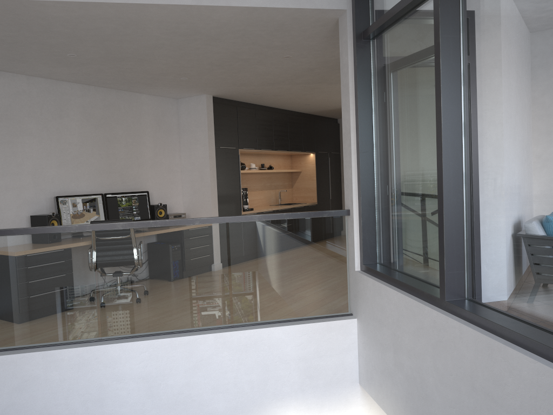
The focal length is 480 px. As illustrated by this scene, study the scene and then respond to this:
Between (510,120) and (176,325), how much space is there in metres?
2.77

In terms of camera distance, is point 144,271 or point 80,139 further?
point 80,139

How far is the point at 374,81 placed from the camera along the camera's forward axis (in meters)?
3.77

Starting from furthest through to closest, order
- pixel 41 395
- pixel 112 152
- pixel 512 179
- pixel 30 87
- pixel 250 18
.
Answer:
1. pixel 112 152
2. pixel 30 87
3. pixel 250 18
4. pixel 41 395
5. pixel 512 179

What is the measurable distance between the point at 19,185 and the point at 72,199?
2.03 feet

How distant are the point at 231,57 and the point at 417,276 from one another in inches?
125

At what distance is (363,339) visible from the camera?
384cm

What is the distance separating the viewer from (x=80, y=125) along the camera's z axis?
20.2 ft

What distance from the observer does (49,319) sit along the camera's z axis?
141 inches

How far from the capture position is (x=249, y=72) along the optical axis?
5910mm

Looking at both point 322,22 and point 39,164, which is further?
point 39,164

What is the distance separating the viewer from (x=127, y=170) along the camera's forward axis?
266 inches

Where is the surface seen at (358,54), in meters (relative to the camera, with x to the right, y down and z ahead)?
(0.65, -1.21, 3.79)

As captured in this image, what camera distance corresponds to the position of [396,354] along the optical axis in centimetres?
324

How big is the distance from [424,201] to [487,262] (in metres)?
0.71

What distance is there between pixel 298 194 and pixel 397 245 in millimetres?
6882

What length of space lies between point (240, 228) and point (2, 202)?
3.15m

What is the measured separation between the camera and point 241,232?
3.83 metres

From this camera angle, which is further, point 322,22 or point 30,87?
point 30,87

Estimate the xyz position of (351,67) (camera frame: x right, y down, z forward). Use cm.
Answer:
(60, -112, 384)

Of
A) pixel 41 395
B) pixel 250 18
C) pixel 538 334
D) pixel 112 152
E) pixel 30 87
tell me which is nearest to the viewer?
pixel 538 334

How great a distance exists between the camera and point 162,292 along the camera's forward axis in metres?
3.73

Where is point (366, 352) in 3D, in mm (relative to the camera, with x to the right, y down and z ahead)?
(711, 1143, 3788)
